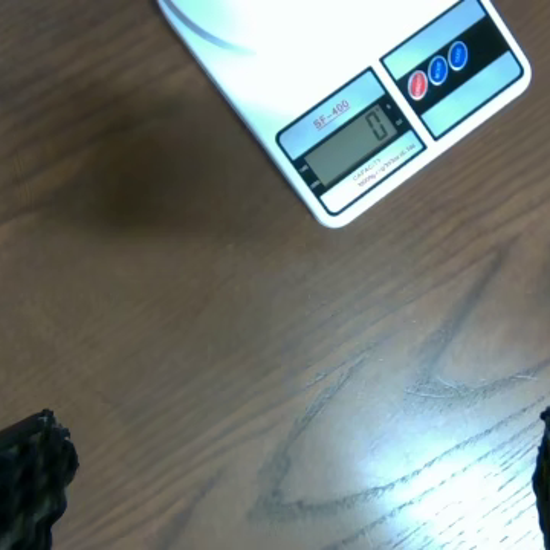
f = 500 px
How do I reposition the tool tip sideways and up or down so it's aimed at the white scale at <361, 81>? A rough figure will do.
right 28 mm, then up 48 mm

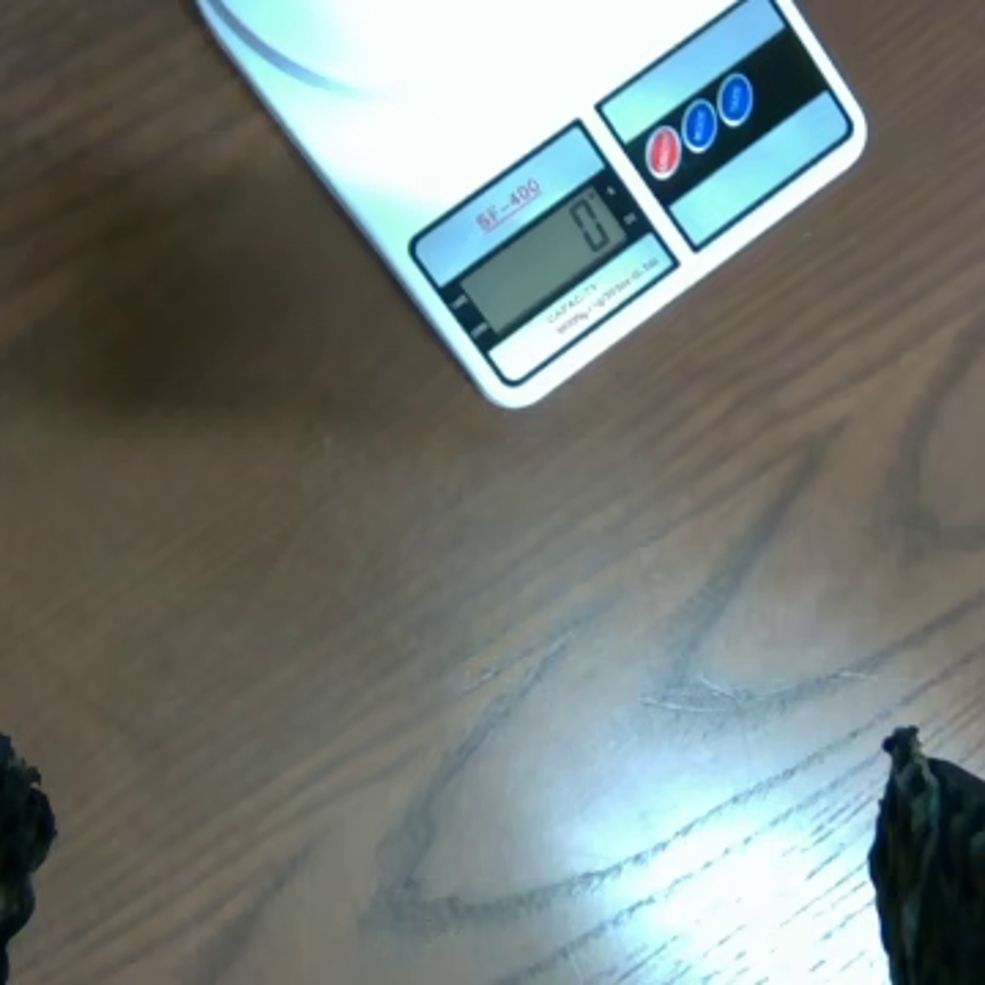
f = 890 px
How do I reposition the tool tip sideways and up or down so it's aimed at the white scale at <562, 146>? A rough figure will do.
right 28 mm, then up 48 mm

